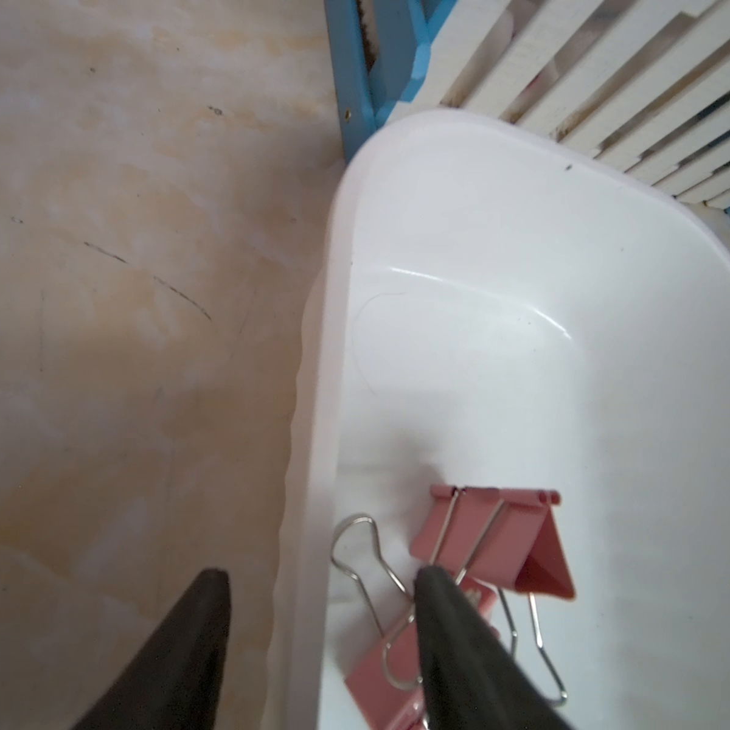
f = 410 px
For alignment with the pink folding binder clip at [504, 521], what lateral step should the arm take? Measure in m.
right by 0.054

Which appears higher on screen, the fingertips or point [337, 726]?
The fingertips

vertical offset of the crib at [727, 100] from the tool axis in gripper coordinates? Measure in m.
up by 0.104

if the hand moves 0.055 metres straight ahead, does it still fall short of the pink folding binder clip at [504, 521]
No

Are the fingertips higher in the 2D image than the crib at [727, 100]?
No

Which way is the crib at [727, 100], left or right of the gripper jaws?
right

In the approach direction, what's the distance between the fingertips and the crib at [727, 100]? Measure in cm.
15.8

